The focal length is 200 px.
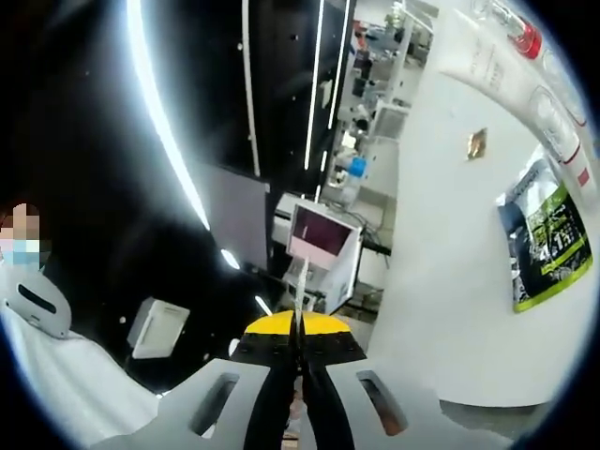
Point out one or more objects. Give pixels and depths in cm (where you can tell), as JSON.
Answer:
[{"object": "white tube", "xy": [497, 68]}, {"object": "monitor", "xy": [323, 239], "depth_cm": 75.9}]

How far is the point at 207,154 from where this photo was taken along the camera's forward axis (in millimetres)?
2463

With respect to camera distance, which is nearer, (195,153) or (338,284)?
(338,284)

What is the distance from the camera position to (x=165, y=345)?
1.971 metres

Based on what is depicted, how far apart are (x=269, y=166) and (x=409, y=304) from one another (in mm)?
3940

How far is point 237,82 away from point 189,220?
2.086m

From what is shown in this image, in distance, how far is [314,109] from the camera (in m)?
4.053

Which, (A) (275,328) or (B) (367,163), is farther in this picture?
(B) (367,163)

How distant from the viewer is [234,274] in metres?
3.716

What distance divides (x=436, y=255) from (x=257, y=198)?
20.41 inches

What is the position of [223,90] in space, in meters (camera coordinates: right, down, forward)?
(-1.000, -1.838, 2.112)

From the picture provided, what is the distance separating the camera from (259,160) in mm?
3523

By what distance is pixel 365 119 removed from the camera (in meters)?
4.009

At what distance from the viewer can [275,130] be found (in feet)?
11.577

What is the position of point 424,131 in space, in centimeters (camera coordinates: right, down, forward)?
(47.5, -35.1, 57.1)

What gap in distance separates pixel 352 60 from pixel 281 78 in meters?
1.913

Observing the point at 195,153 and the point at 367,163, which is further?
the point at 367,163

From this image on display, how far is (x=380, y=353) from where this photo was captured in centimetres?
37.7
